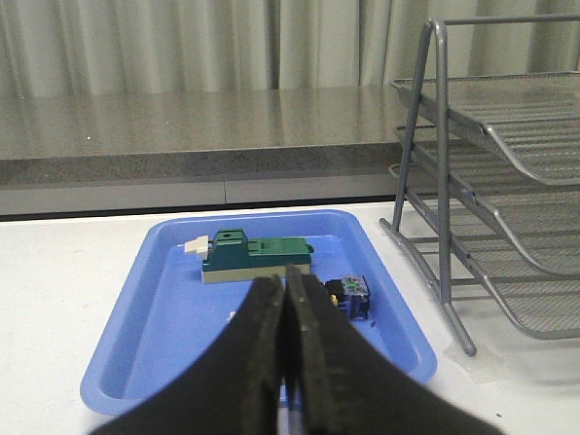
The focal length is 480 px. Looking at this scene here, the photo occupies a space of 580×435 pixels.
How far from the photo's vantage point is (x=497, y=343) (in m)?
0.430

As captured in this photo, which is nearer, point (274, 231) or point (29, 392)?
point (29, 392)

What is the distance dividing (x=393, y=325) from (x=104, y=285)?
316 mm

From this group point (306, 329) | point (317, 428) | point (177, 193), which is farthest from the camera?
point (177, 193)

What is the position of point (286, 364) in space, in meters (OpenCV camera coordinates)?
(-0.001, 0.032, 0.106)

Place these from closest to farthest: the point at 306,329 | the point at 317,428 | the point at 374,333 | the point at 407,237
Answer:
the point at 317,428 → the point at 306,329 → the point at 374,333 → the point at 407,237

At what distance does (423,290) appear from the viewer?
511 millimetres

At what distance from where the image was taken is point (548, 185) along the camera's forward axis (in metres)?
0.341

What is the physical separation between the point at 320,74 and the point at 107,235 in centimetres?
73.3

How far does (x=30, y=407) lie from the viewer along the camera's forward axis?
0.372 metres

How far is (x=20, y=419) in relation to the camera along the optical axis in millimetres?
361

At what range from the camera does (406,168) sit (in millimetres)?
569

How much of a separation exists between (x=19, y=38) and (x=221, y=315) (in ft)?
3.307

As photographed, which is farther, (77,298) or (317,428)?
(77,298)

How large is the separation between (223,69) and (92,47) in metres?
0.308

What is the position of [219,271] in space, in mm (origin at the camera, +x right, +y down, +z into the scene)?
(-76, 58, 518)

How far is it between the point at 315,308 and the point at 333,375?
0.026 m

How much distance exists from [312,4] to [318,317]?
1.153 m

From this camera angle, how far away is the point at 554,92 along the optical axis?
65.1cm

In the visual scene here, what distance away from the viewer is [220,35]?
44.13 inches

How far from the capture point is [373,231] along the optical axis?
25.38 inches

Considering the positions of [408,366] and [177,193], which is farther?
[177,193]

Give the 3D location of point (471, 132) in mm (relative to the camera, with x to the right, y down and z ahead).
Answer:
(149, -70, 393)
